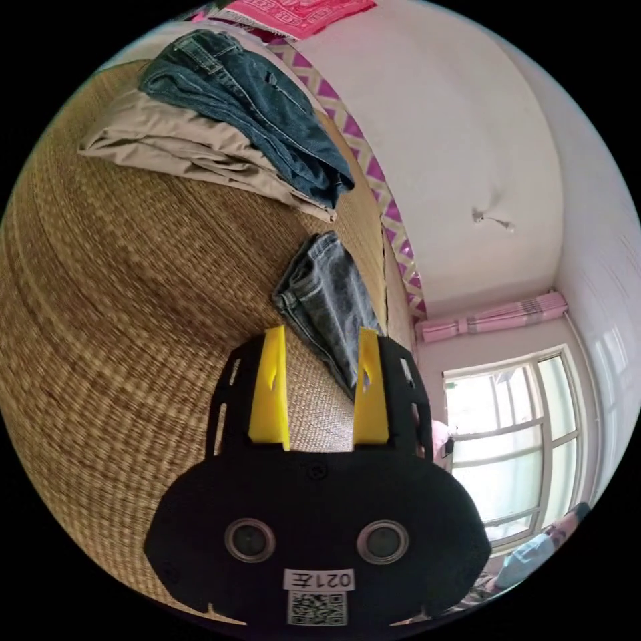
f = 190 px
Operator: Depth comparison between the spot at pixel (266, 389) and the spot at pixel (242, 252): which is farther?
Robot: The spot at pixel (242, 252) is more distant.
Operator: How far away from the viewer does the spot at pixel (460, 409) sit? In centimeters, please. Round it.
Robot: 143cm.
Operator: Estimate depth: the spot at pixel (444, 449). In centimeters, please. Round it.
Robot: Approximately 121cm.
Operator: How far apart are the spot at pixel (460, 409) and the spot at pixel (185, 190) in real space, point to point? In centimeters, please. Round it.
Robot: My estimate is 219cm.
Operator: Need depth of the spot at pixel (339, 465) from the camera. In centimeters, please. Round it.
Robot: It's about 5cm away.
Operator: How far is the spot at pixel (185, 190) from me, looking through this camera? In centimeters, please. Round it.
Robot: 11cm or so.
